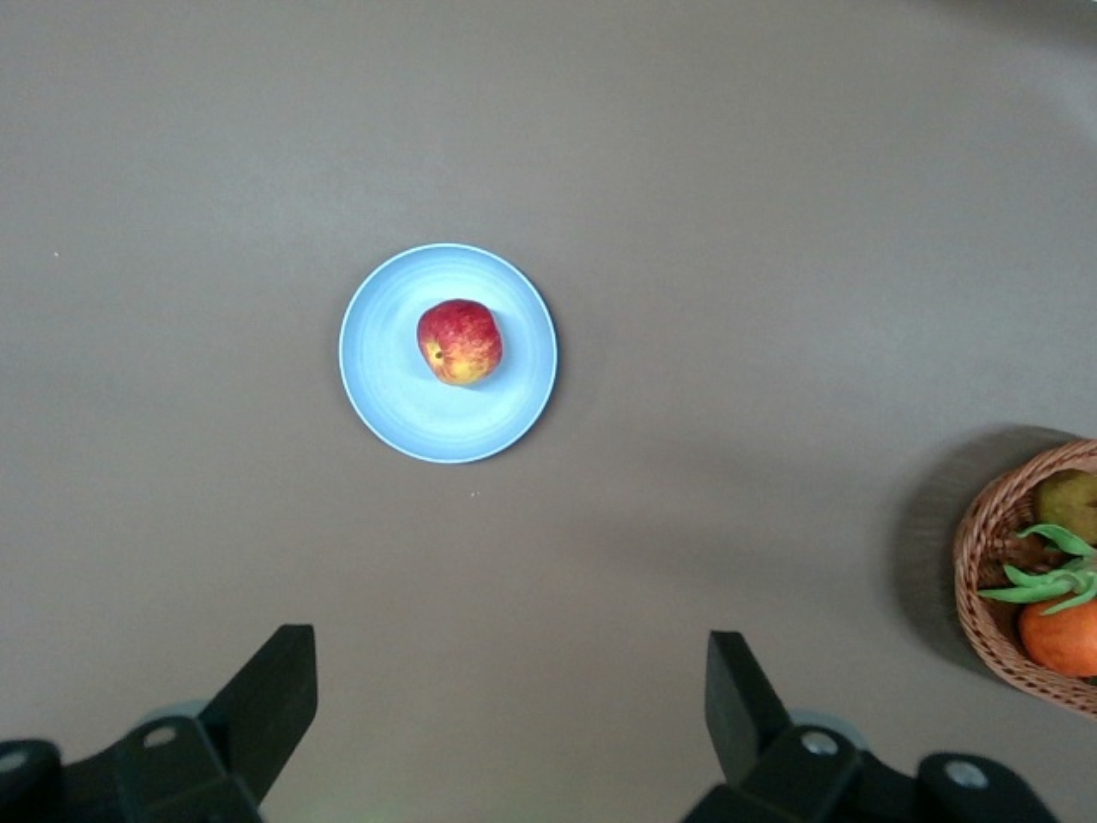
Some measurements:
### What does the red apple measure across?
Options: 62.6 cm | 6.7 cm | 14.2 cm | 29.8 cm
6.7 cm

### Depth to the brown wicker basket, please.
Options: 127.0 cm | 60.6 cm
60.6 cm

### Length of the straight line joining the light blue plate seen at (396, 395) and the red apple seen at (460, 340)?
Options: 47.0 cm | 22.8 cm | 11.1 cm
11.1 cm

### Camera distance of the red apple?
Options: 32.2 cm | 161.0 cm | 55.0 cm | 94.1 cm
55.0 cm

